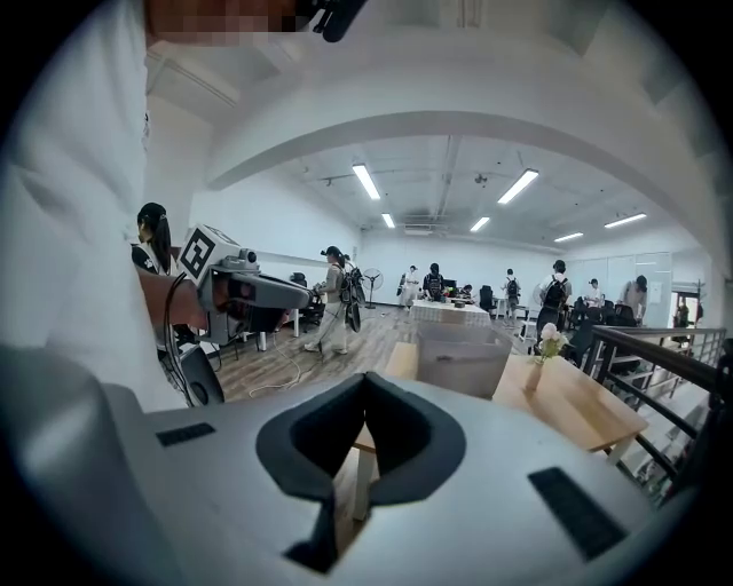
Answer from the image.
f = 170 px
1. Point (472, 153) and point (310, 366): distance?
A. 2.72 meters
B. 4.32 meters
B. 4.32 meters
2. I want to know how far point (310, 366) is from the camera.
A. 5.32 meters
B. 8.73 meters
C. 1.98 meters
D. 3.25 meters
C. 1.98 meters
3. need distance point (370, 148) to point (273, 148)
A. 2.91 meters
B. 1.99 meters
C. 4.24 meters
B. 1.99 meters
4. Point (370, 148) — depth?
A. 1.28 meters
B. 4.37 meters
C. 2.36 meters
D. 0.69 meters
C. 2.36 meters
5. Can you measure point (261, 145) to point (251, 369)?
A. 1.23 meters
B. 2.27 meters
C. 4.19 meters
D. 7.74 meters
B. 2.27 meters
